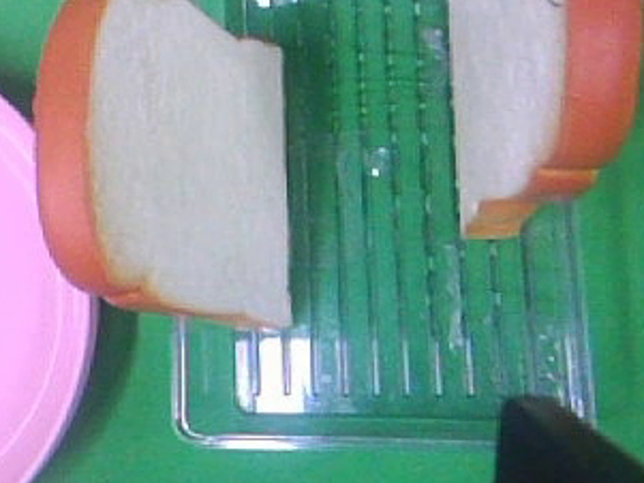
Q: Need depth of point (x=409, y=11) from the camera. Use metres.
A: It's 0.412 m away.
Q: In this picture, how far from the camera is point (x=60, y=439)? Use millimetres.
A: About 397 mm from the camera.
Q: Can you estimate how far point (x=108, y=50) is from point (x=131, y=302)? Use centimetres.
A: My estimate is 7.3 cm.
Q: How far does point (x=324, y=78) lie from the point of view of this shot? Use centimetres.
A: About 41.6 cm from the camera.
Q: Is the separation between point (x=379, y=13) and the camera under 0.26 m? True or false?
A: False
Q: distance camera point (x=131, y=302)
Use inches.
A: That's 12.1 in.
